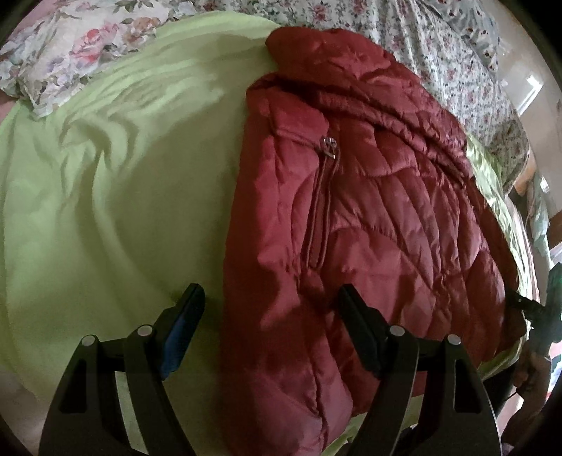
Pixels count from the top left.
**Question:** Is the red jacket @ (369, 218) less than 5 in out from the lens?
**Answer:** No

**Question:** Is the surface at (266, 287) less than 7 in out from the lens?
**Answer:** Yes

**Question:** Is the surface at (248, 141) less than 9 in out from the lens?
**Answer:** Yes

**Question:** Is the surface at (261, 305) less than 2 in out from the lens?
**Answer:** No

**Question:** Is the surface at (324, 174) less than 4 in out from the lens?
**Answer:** No

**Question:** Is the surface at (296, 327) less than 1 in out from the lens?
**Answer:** No

